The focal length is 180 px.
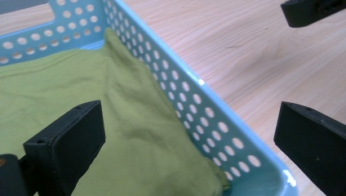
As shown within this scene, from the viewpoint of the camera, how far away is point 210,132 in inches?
5.91

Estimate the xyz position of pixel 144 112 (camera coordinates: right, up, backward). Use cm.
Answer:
(-2.9, -1.5, -18.4)

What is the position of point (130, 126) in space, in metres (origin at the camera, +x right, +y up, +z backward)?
(-0.044, -0.029, -0.180)

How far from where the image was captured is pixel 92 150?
0.257 feet

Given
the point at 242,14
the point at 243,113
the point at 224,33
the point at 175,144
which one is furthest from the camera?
the point at 242,14

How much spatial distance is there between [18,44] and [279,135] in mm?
283

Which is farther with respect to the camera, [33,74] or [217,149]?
[33,74]

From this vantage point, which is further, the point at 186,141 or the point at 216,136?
the point at 186,141

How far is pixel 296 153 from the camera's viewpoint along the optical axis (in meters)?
0.078

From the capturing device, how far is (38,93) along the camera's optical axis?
0.652 ft

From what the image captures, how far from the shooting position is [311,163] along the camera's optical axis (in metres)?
0.072

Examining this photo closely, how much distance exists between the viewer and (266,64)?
0.271 m

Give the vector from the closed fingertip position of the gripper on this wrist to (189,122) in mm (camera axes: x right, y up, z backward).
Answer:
(7, -17, -60)

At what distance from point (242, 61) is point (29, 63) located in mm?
292

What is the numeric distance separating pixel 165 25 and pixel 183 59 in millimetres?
85

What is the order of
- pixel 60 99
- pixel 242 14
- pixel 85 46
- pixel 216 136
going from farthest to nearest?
pixel 242 14 → pixel 85 46 → pixel 60 99 → pixel 216 136

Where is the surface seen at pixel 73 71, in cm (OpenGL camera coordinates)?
(-12.2, 3.3, -21.5)

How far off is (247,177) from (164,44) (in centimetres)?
12.8

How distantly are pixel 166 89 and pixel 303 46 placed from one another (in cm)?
27.2

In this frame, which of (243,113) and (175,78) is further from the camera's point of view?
(243,113)

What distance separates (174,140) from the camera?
16.9 centimetres

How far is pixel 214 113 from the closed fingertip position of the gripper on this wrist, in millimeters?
29

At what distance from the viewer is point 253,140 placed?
0.370 ft

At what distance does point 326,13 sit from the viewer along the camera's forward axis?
131 mm

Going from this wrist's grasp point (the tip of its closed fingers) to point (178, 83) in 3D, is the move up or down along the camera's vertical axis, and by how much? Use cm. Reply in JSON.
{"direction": "up", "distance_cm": 2.0}

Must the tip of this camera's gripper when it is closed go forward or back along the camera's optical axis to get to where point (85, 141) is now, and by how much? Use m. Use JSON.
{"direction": "back", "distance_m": 0.041}

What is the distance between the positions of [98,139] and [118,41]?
172 mm
